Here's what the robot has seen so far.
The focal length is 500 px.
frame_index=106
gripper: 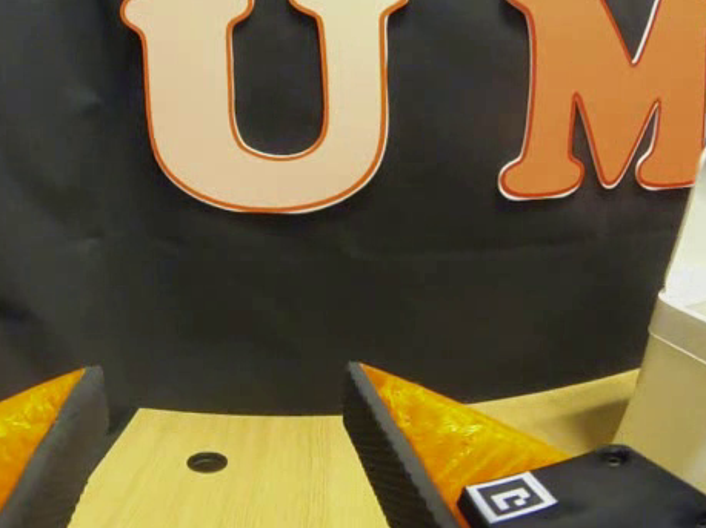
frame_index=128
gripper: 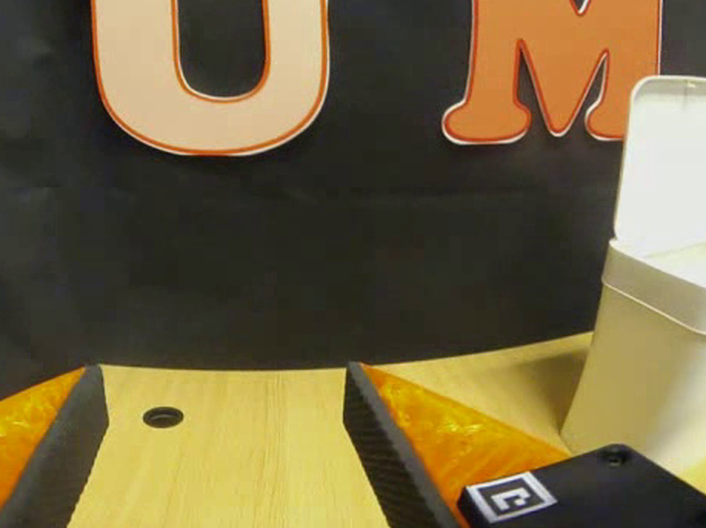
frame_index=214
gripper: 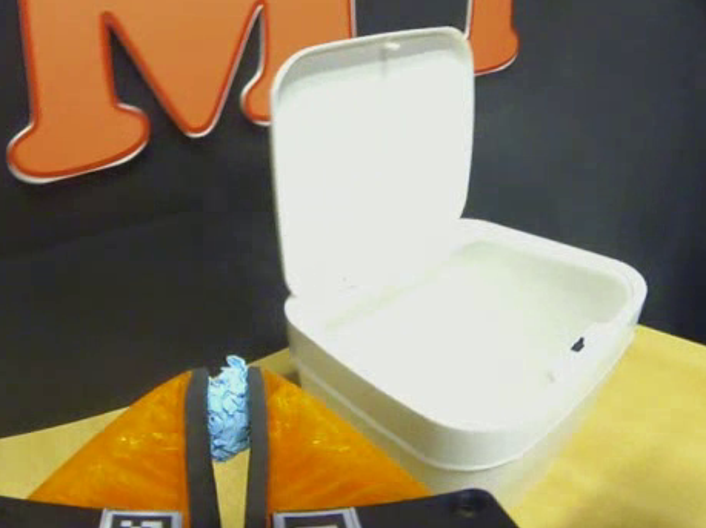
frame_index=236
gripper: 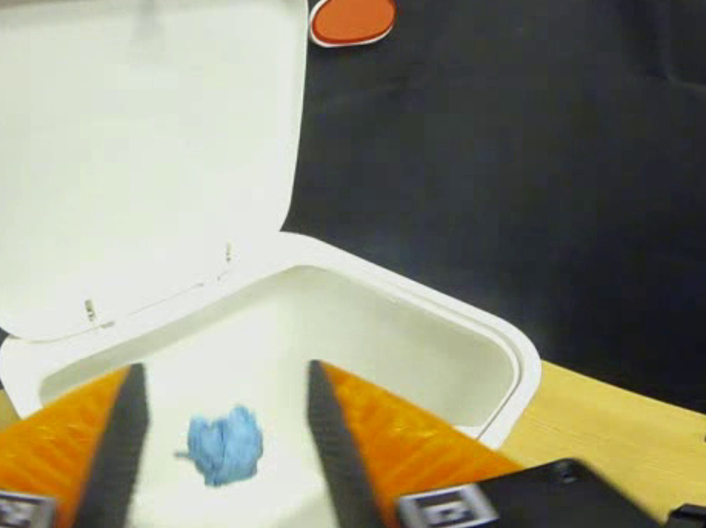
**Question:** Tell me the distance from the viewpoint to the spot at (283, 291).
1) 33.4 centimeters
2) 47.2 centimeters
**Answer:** 1

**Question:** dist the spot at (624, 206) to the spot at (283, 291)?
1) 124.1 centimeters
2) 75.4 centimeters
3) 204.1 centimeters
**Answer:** 2

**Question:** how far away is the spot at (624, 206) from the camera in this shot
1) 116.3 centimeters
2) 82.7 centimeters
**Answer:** 2

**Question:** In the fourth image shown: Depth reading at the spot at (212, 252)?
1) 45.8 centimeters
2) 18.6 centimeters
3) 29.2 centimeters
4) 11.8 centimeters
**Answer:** 3

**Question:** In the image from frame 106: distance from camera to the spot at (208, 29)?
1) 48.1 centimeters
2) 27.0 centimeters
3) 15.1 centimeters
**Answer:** 1

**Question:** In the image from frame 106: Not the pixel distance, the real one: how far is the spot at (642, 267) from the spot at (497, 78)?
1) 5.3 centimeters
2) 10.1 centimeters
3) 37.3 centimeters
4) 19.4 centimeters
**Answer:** 3

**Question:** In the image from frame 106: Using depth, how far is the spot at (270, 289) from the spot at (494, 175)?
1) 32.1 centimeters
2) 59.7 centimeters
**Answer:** 1

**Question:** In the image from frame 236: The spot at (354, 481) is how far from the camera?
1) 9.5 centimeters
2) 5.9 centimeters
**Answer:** 1

